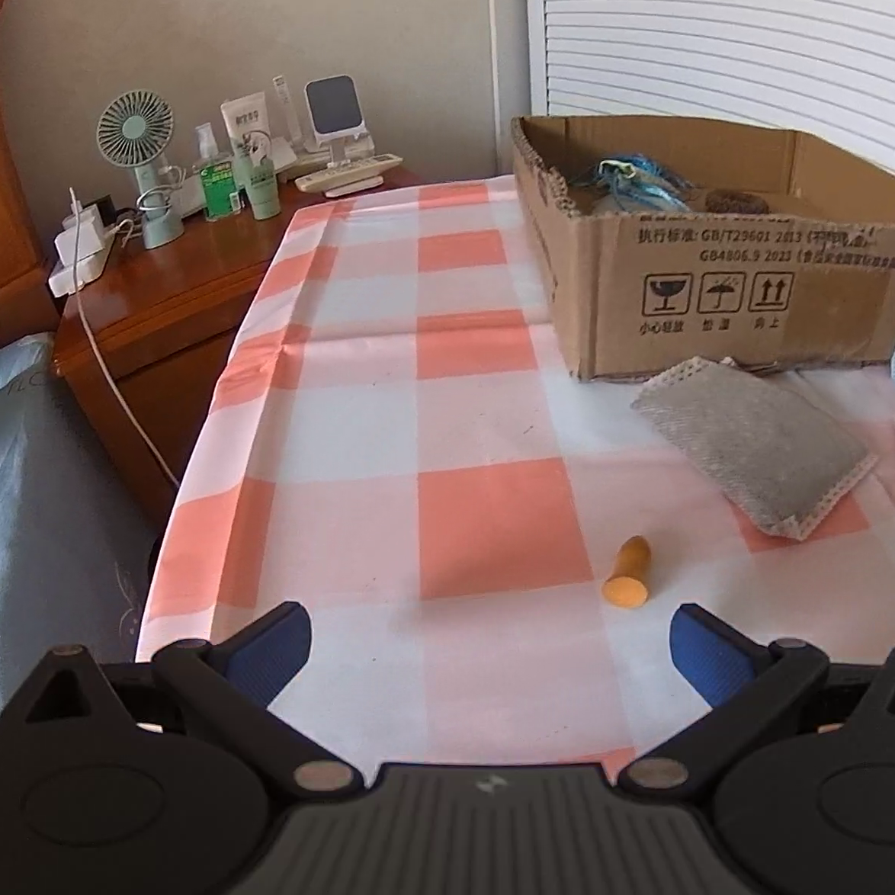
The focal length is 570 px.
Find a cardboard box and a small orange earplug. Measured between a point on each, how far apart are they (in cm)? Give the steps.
Cardboard box: pixel (821, 280), depth ≈ 20.3 cm
Small orange earplug: pixel (626, 589), depth ≈ 16.4 cm
Difference in the image plane ≈ 15.5 cm
Depth difference = 20.3 - 16.4 = 3.9 cm
Total distance = √(difference in the image plane² + depth difference²) = √(15.5² + 3.9²) = 16.0 cm
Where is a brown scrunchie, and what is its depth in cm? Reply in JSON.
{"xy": [723, 200], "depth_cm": 33.2}
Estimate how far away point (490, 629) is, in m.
0.166
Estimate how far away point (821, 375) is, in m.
0.240
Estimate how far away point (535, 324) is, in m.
0.276
